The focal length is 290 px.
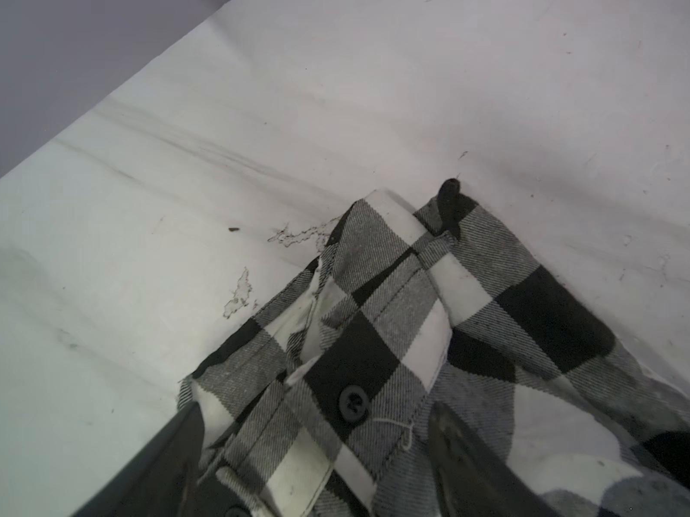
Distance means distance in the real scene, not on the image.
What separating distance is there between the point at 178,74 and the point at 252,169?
93 millimetres

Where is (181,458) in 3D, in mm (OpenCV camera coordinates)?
(-45, 51, 76)

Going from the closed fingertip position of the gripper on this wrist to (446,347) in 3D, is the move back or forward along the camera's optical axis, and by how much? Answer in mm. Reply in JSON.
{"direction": "forward", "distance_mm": 50}

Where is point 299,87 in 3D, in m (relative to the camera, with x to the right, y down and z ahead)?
(-0.032, -0.109, 0.194)

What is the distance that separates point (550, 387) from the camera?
0.450 feet

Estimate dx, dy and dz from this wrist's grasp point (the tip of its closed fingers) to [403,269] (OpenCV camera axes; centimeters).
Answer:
(3.8, -4.5, 5.7)

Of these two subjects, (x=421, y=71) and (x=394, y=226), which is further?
(x=421, y=71)

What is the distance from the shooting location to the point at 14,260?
0.544 feet

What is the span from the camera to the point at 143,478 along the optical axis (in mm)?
61

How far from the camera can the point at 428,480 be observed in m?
0.117

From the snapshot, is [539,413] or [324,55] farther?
[324,55]

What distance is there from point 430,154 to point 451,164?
0.014m

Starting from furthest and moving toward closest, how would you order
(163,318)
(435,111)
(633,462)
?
(435,111) → (163,318) → (633,462)

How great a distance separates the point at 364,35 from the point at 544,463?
0.809 ft

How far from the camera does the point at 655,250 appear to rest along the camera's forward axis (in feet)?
0.567

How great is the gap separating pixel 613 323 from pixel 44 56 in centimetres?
36.7

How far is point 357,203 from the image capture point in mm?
164

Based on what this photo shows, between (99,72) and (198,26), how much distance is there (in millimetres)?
77

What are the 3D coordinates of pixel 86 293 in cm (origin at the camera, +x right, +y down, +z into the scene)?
(-15.7, 2.0, 16.2)

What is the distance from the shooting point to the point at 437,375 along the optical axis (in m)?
0.139

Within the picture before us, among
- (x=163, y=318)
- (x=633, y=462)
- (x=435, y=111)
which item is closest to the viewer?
(x=633, y=462)

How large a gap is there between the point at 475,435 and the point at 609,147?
0.627ft

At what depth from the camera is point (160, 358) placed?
0.511 ft

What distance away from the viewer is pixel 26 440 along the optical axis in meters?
0.145

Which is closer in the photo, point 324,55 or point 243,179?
point 243,179

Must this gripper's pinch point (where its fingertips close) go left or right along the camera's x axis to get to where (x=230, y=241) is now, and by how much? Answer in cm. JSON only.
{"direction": "left", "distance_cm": 6.1}

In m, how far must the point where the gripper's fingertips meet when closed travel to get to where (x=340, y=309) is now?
0.056
